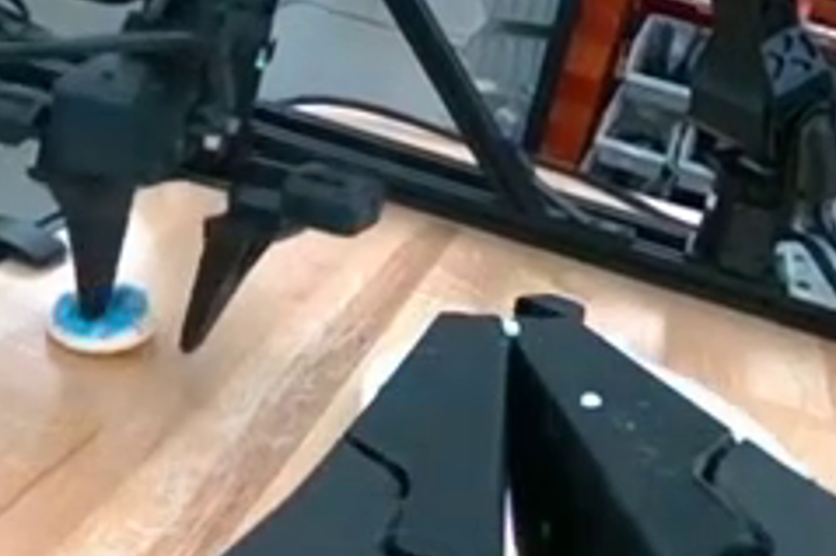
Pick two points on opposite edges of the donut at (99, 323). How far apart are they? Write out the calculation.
True span ≈ 4.4 cm
Edges: (49, 324), (150, 314)
Span in the image = √((150 − 49)² + (324 − 314)²) = 101 px
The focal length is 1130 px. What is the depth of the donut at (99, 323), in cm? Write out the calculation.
Distance = focal length × true span ÷ span in the image = 1130 × 4.4 ÷ 101 = 49.2 cm
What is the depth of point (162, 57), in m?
0.44
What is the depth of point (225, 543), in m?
0.39
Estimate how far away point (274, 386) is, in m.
0.50
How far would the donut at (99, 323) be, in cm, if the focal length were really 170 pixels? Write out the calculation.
Distance = focal length × true span ÷ span in the image = 170 × 4.4 ÷ 101 = 7.4 cm
